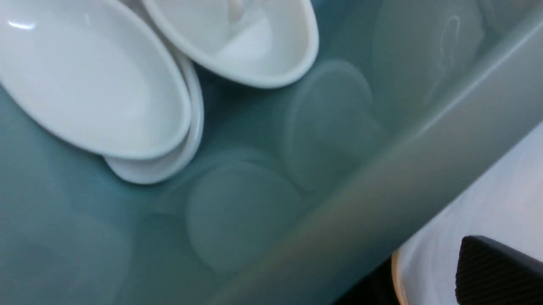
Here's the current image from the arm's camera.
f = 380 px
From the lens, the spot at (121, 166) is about 0.128 m away.
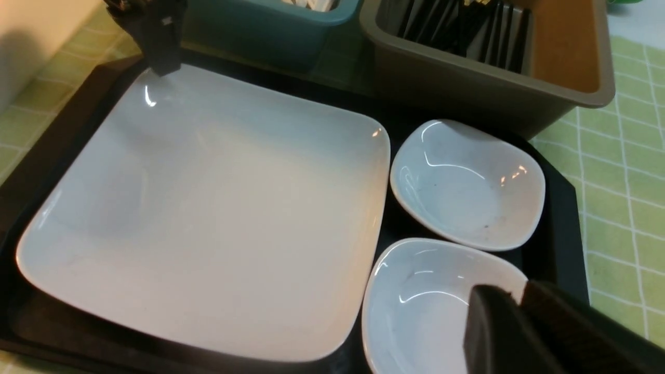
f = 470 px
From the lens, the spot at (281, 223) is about 0.380 m away.
